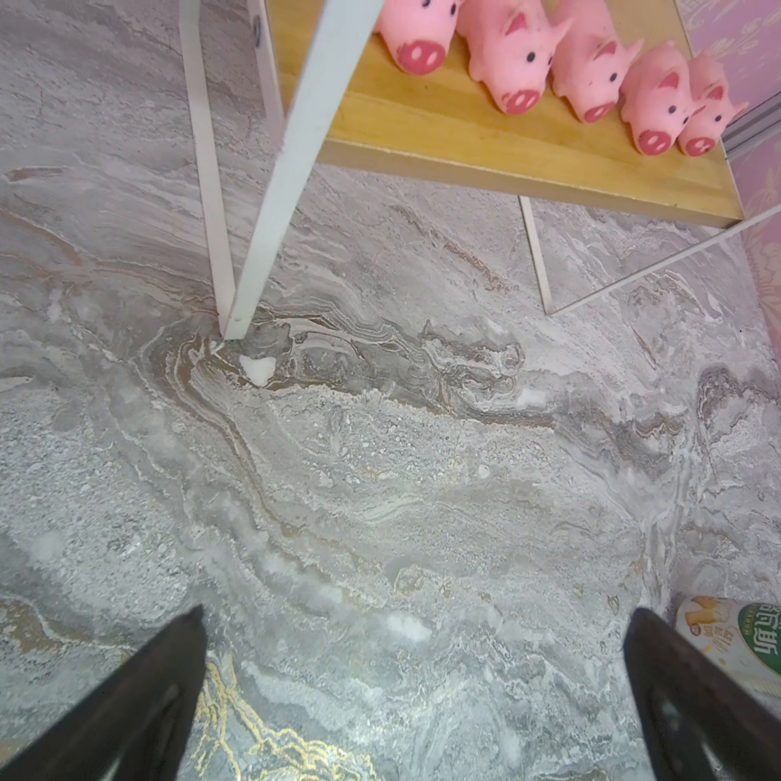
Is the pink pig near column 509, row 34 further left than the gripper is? No
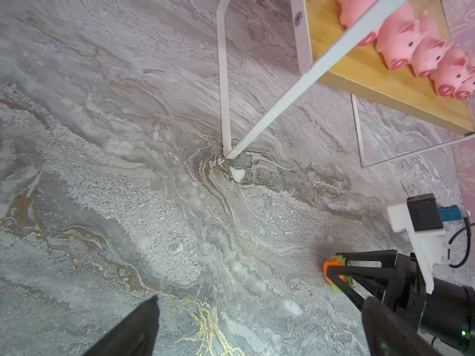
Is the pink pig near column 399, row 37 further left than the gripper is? No
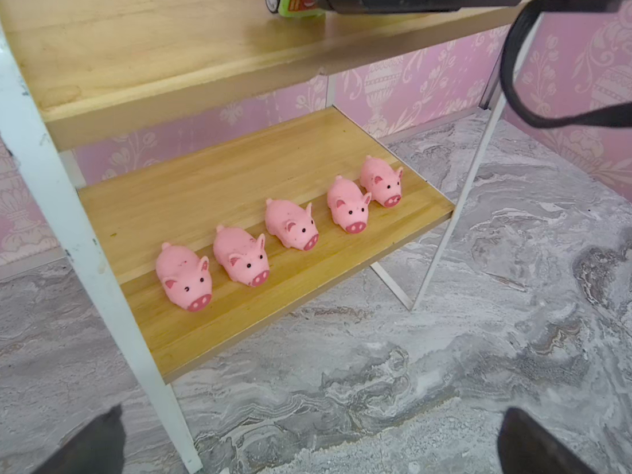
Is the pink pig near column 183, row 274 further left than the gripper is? Yes
